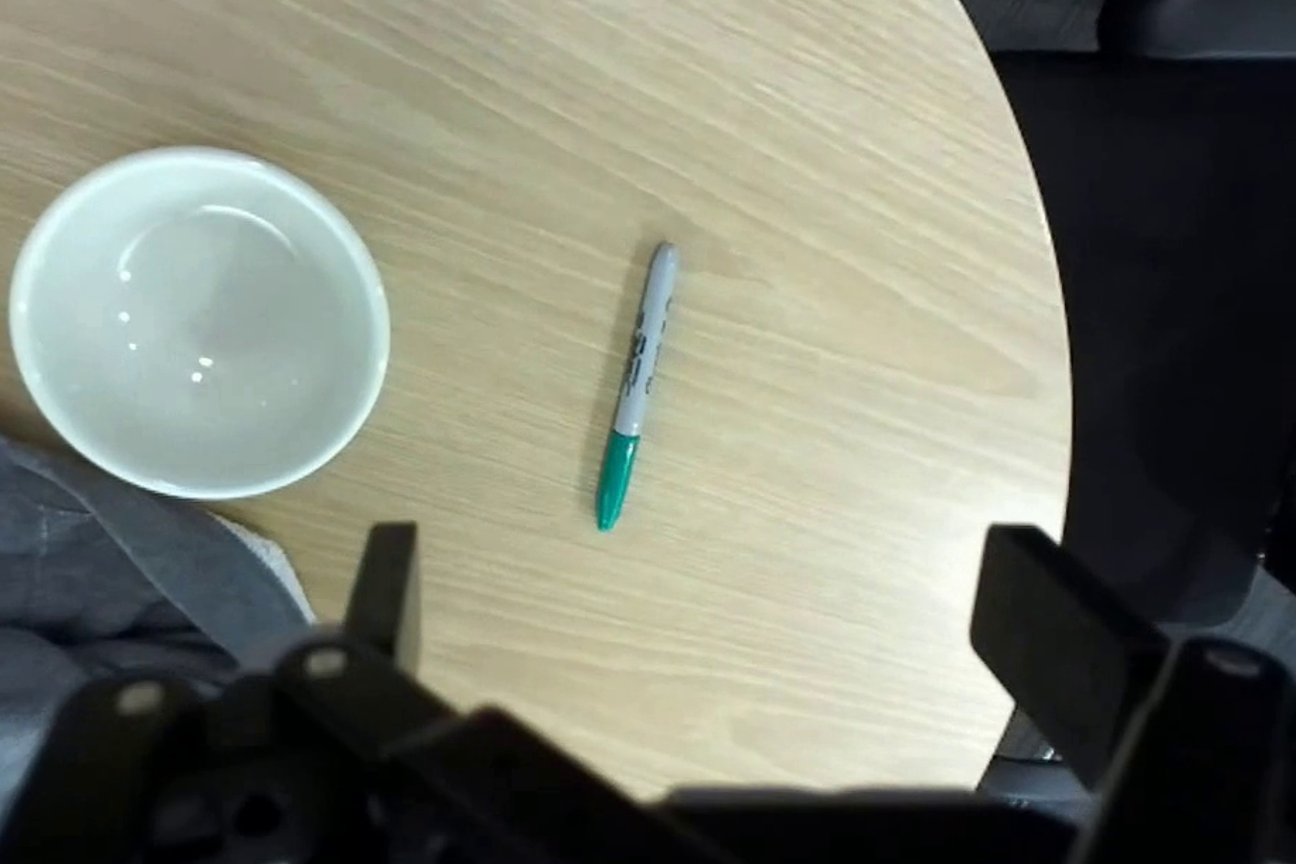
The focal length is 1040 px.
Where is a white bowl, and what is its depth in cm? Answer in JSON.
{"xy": [200, 326], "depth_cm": 41.1}
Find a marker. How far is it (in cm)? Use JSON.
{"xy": [657, 291], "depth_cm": 43.4}
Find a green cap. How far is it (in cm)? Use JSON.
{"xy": [621, 446], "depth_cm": 45.5}
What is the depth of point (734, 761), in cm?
56.3
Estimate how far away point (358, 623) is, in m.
0.127
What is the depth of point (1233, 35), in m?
0.590
